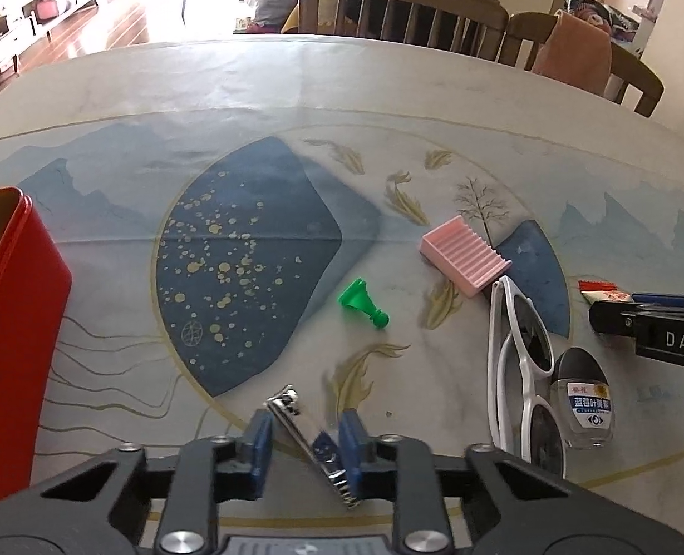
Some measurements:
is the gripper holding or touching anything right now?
it has a metal nail clipper between its jaws, though it's not clear if it's gripped yet.
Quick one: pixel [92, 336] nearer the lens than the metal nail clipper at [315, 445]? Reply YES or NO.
NO
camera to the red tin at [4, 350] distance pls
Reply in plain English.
Its depth is about 0.125 m.
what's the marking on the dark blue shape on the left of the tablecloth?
scattered pale gold dots
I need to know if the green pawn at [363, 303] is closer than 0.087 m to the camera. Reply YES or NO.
NO
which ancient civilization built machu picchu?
the inca
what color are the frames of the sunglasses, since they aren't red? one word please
white
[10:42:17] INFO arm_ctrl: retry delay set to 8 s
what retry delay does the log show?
8 s
